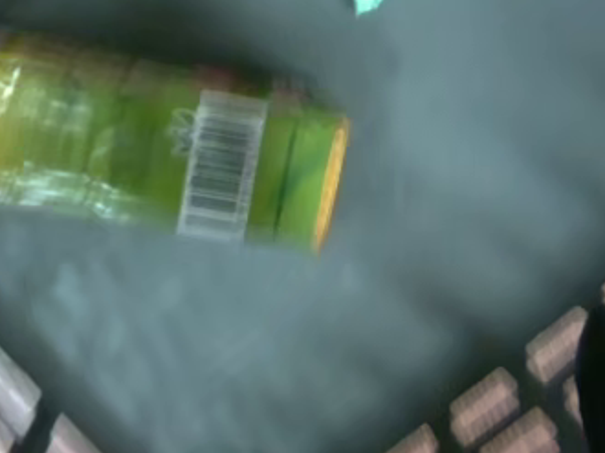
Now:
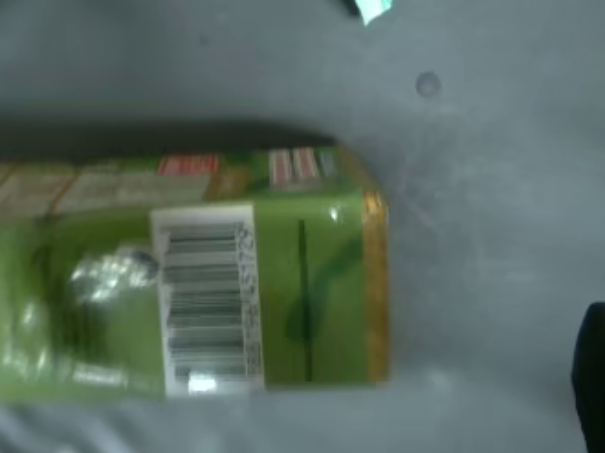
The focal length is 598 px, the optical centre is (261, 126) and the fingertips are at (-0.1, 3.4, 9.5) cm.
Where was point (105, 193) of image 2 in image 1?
[161, 73]
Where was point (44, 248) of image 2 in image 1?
[124, 97]
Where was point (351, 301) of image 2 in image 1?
[312, 193]
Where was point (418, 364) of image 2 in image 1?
[337, 252]
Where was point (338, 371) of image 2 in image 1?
[292, 239]
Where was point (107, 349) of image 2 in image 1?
[147, 180]
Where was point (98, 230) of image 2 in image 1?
[162, 93]
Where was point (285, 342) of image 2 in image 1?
[265, 209]
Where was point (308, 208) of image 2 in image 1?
[304, 114]
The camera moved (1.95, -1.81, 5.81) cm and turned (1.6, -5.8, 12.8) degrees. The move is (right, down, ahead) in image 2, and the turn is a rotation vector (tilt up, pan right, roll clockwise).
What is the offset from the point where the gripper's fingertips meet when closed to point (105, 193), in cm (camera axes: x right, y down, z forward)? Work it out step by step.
In image 1: (161, 73)
Lens distortion: small
Corrected for the turn = (161, 73) rotated by (-1.6, 5.8, -12.8) degrees = (215, 107)
Disparity in x = 215 - 105 = 110 px
Pixels from centre = 215 - 261 = -46 px
Depth = (focal length · move right - pixels from centre · move ahead) / disparity = (598 · 1.95 - (-46) · 5.81) / 110 = (1166.1 - (-267.26)) / 110 = 1433.36 / 110 = 13.0 cm
Right of the camera = (x - centre x) · depth / focal length = (105 - 261) · 13.0 / 598 = -3.4 cm
Down from the camera = (y - centre y) · depth / focal length = (193 - 126) · 13.0 / 598 = 1.5 cm
Offset = (right, down, depth) - fingertips = (-3.4, 1.5, 13.0) - (-0.1, 3.4, 9.5) = (-3.3, -1.9, 3.5) cm
Would the fingertips close on that exact spot? no
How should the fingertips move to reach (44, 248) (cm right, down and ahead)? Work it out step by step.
In image 1: (124, 97)
Lens distortion: small
Corrected for the turn = (124, 97) rotated by (-1.6, 5.8, -12.8) degrees = (185, 138)
Disparity in x = 185 - 44 = 141 px
Pixels from centre = 185 - 261 = -76 px
Depth = (focal length · move right - pixels from centre · move ahead) / disparity = (598 · 1.95 - (-76) · 5.81) / 141 = (1166.1 - (-441.56)) / 141 = 1607.66 / 141 = 11.4 cm
Right of the camera = (x - centre x) · depth / focal length = (44 - 261) · 11.4 / 598 = -4.1 cm
Down from the camera = (y - centre y) · depth / focal length = (248 - 126) · 11.4 / 598 = 2.3 cm
Offset = (right, down, depth) - fingertips = (-4.1, 2.3, 11.4) - (-0.1, 3.4, 9.5) = (-4.0, -1.1, 1.9) cm
Would the fingertips close on that exact spot? no
